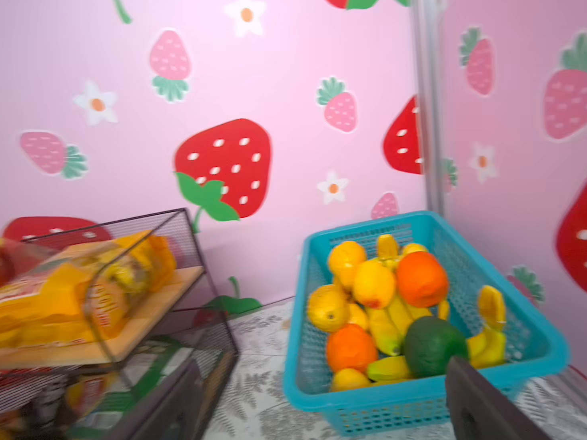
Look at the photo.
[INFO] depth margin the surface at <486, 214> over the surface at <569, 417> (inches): 6.4
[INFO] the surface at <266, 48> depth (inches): 17.9
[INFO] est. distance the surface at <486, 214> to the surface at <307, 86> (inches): 14.4
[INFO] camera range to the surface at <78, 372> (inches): 16.4
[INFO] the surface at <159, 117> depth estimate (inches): 19.1
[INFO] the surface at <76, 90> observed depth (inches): 18.5
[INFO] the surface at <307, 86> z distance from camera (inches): 18.7
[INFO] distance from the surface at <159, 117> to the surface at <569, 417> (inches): 26.1
